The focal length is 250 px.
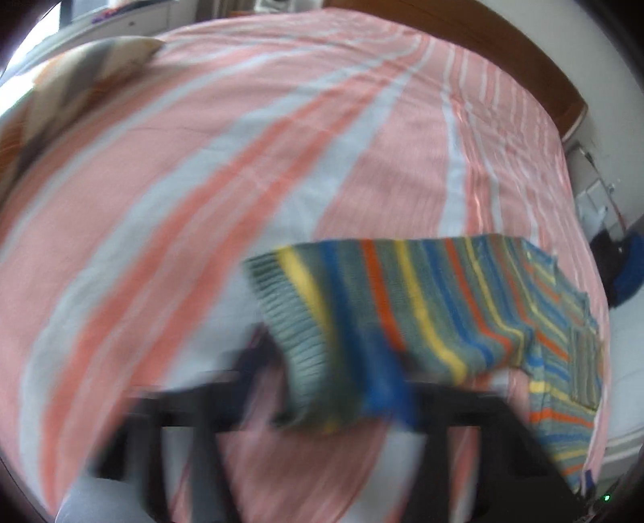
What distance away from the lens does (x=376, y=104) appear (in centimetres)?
26.4

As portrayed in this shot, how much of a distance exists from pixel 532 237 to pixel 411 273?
0.881 feet

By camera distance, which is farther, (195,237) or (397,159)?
(397,159)

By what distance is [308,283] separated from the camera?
130mm

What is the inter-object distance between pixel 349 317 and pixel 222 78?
285mm

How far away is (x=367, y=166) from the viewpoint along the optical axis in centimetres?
19.3

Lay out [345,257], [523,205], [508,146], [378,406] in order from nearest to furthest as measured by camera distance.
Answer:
[378,406] → [345,257] → [523,205] → [508,146]

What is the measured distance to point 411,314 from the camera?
0.453 ft

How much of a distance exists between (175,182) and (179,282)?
7.2cm

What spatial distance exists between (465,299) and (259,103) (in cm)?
24.7

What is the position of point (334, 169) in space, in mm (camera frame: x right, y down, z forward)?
(11, -72, 180)

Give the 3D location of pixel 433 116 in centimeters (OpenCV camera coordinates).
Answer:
(18.2, -23.5, 31.5)

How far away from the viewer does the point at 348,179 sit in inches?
7.06

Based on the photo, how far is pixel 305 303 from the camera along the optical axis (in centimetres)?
12.3

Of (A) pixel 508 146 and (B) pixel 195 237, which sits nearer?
(B) pixel 195 237

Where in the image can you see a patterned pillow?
[68, 84]

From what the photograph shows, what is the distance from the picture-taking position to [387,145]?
0.22 meters

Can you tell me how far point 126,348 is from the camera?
90mm
